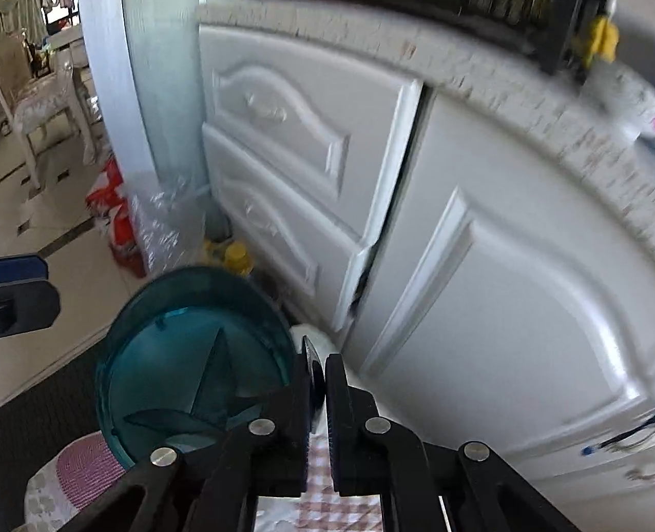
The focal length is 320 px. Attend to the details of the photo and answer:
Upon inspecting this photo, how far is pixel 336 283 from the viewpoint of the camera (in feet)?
1.556

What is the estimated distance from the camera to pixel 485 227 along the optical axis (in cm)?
27.7

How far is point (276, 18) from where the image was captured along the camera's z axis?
29.5 cm

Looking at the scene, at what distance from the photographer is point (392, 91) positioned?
0.821ft

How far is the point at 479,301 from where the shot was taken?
321 millimetres

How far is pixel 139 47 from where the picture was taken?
410mm

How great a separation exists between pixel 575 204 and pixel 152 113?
2.299ft

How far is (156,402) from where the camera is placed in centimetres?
16.0

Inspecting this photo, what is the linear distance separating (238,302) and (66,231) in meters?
1.352

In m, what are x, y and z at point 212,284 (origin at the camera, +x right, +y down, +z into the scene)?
(-0.065, 0.010, 0.170)

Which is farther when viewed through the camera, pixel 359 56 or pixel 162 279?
pixel 359 56

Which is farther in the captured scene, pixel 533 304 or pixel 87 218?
pixel 87 218

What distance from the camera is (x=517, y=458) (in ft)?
1.188

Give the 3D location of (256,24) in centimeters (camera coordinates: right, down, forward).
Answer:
(-8.9, -32.4, 32.4)

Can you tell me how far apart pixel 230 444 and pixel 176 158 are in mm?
724

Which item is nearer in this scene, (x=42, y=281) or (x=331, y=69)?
(x=42, y=281)

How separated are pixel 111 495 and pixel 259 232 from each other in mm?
575

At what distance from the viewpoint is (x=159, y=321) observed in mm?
175

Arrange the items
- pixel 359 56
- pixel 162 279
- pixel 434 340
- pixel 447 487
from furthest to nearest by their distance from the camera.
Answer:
pixel 434 340 → pixel 359 56 → pixel 162 279 → pixel 447 487

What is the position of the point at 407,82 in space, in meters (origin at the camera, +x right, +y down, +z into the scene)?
(0.071, -0.160, 0.237)

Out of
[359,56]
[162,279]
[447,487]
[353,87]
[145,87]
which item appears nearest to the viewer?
[447,487]

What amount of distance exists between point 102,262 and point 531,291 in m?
1.211

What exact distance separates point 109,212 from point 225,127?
21.94 inches
